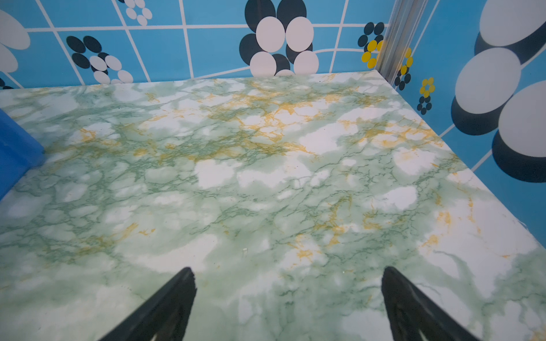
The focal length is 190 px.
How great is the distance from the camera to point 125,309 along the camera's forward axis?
0.150m

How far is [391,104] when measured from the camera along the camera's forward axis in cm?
31.5

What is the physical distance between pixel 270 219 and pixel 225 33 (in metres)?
0.344

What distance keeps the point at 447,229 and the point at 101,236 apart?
320mm

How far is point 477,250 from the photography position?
163 mm

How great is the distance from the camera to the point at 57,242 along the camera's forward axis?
184mm

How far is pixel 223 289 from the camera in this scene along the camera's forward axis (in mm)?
154

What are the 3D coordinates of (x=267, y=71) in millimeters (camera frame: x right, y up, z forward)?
(-11, 201, 416)

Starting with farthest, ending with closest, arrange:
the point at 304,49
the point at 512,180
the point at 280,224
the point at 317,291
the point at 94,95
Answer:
1. the point at 304,49
2. the point at 94,95
3. the point at 512,180
4. the point at 280,224
5. the point at 317,291

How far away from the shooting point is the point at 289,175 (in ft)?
0.728

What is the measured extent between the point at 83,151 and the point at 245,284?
0.257 metres

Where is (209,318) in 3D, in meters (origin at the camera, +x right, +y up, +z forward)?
(-0.045, -0.099, 0.144)

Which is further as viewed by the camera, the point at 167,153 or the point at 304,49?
the point at 304,49

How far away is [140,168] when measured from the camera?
0.234m

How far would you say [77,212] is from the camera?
0.201 meters

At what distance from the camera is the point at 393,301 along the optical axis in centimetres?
8.0

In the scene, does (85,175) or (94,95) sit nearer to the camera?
(85,175)

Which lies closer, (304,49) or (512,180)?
(512,180)

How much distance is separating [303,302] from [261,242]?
5.5cm

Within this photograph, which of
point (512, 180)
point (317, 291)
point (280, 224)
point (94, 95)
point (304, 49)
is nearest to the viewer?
point (317, 291)

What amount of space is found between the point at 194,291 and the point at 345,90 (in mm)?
356

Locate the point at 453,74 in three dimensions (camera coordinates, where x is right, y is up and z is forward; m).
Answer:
(0.279, 0.139, 0.279)

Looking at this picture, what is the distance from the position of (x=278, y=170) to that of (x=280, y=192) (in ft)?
0.096
